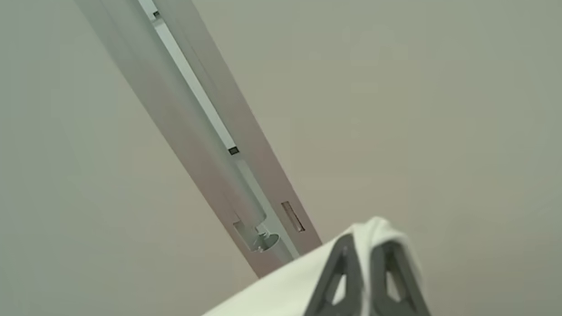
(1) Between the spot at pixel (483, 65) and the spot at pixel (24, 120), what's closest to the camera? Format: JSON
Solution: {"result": "spot at pixel (483, 65)"}
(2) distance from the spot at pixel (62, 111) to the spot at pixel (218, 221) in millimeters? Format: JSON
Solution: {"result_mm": 161}
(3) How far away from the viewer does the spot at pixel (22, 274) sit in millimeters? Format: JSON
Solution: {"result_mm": 499}
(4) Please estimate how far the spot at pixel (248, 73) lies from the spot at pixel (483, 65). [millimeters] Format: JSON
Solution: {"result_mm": 185}
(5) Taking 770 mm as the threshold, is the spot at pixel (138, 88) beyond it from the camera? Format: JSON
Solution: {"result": false}
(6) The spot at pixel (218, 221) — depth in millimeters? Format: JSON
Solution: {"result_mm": 432}
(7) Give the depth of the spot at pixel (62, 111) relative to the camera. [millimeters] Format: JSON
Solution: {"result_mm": 417}
